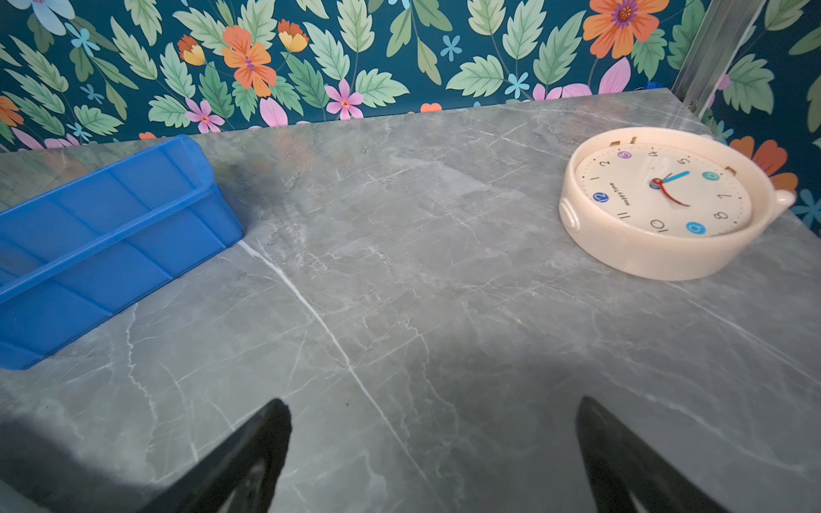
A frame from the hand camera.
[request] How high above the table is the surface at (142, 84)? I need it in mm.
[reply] 68 millimetres.
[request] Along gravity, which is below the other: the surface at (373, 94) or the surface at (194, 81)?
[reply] The surface at (373, 94).
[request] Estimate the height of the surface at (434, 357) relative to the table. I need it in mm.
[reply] 0 millimetres.
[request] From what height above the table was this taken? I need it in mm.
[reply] 182 millimetres.
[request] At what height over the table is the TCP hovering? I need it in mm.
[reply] 79 millimetres.
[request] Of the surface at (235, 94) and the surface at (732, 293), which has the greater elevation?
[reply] The surface at (235, 94).
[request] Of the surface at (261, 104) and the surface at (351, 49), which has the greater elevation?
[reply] The surface at (351, 49).
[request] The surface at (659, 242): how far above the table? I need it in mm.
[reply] 36 millimetres.
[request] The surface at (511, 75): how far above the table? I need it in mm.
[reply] 24 millimetres.
